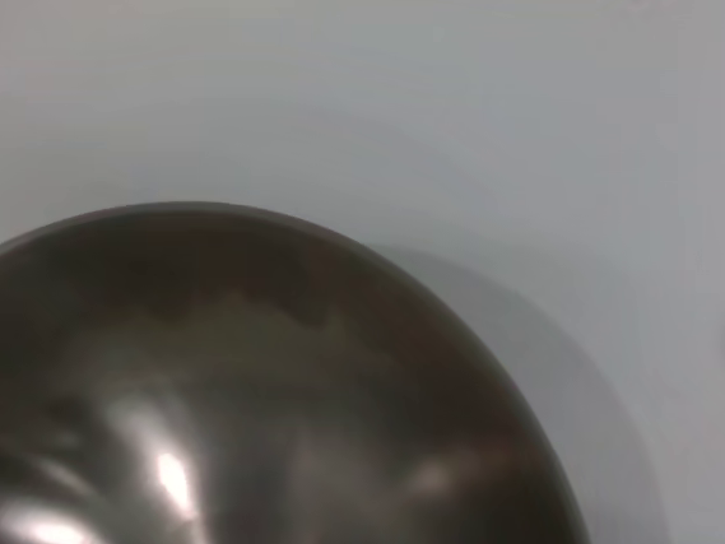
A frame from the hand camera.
Input: How far back from the lens is pixel (449, 162)?
Output: 27.6 cm
Input: How far back from the lens is pixel (94, 71)?
Output: 30.1 cm
Input: How far from pixel (31, 140) is pixel (94, 71)?
Output: 3.6 cm
